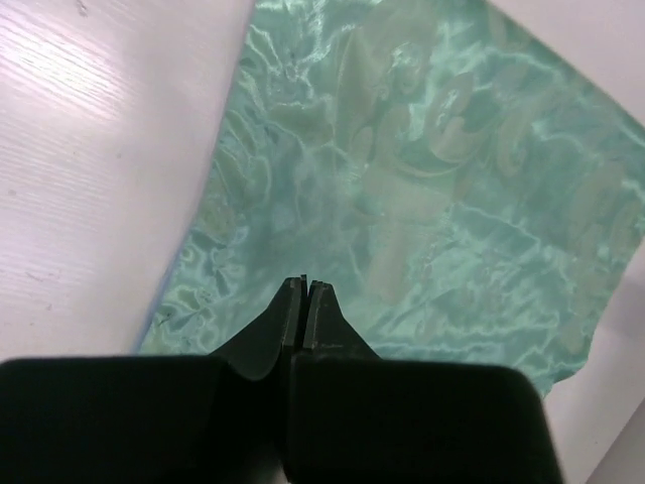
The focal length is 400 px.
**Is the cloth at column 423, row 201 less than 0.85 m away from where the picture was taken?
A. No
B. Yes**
B

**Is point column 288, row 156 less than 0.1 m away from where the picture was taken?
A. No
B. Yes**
A

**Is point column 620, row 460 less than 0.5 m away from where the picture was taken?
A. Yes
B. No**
B

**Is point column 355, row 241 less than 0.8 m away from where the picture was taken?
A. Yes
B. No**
A

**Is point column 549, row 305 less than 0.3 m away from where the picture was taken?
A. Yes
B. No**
B

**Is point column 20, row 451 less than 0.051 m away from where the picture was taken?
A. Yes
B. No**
A

